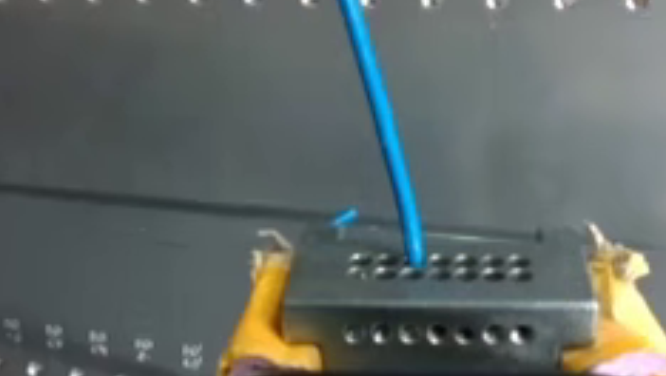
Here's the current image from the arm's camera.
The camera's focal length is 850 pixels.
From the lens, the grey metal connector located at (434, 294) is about 117 millimetres away.
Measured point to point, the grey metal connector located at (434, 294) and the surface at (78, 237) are 239 millimetres apart.
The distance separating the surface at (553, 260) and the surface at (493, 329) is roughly 15 millimetres.
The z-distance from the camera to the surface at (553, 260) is 123 millimetres.
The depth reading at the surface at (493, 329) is 116 millimetres.
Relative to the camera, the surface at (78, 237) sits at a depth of 331 millimetres.
